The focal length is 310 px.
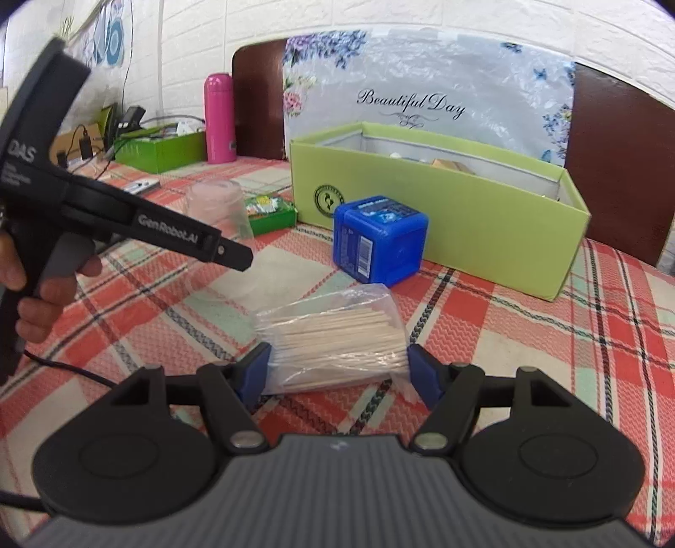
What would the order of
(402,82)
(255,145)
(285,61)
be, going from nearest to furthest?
(402,82) < (285,61) < (255,145)

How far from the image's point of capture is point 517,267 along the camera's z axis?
0.233 meters

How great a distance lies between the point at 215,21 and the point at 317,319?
78.8cm

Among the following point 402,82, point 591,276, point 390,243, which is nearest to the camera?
point 390,243

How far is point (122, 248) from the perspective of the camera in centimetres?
29.2

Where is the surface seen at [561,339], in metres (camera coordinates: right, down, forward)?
(0.172, 0.051, 0.194)

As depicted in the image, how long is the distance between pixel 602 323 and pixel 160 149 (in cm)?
72.7

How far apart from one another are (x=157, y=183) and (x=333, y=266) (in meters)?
0.370

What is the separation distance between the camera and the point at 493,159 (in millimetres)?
331

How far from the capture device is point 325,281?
0.817ft

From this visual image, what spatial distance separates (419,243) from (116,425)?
8.92 inches

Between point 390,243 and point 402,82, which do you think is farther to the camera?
point 402,82

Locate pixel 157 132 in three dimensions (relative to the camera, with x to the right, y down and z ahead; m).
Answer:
(-0.497, -0.389, 0.693)

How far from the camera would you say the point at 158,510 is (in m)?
0.033

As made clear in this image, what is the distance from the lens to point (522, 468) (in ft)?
0.139

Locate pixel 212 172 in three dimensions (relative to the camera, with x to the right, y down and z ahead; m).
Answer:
(-0.228, -0.184, 0.513)

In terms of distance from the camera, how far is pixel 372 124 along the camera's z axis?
15.49 inches

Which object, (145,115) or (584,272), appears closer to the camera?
(584,272)

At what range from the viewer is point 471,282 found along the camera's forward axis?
25.3 cm

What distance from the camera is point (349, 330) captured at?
14.4 cm

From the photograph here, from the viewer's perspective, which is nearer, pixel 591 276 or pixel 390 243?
pixel 390 243

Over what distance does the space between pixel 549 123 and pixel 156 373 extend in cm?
47.5

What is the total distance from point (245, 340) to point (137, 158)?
0.615 metres
